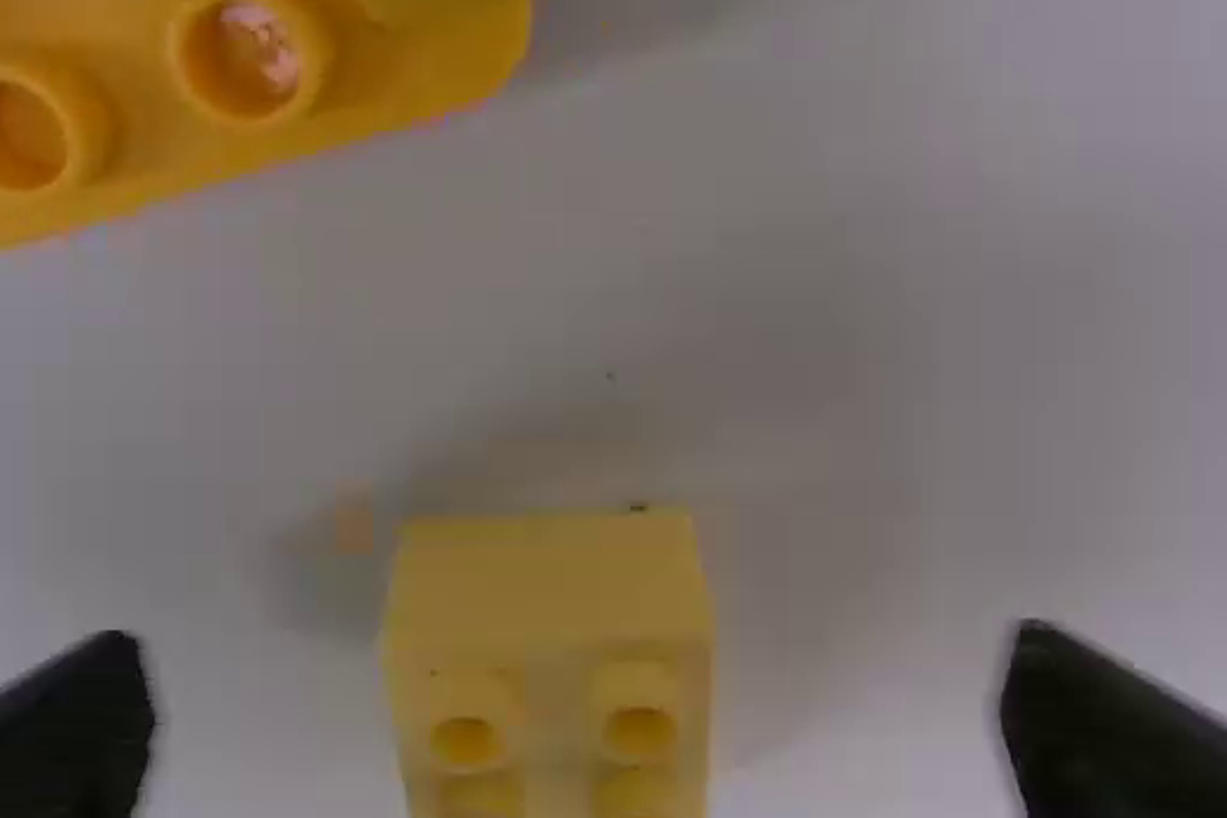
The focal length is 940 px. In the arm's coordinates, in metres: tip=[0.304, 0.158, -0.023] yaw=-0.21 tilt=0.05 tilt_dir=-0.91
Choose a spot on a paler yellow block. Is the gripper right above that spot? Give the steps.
Paler yellow block: pixel (545, 636)
Spot straight below the gripper: (573, 678)
Error right in the image: about -0.002 m
Error up in the image: about 0.014 m
Image right, in the arm's axes = (cos(yaw), sin(yaw)) = (cos(-0.21), sin(-0.21)) = (0.978, -0.208)
Image up, in the arm's axes = (-sin(yaw), cos(yaw)) = (0.208, 0.978)
Move = error right * image right + error up * image up = -0.002 * (0.978, -0.208) + 0.014 * (0.208, 0.978) = (0.001, 0.014) m
Goal = tip + move = (0.304, 0.158) + (0.001, 0.014) = (0.305, 0.172) m
Distance to move = sqrt(0.001^2 + 0.014^2) = 0.014 m
Lined up (within 0.02 m)? 0.014 < 0.02, so yes
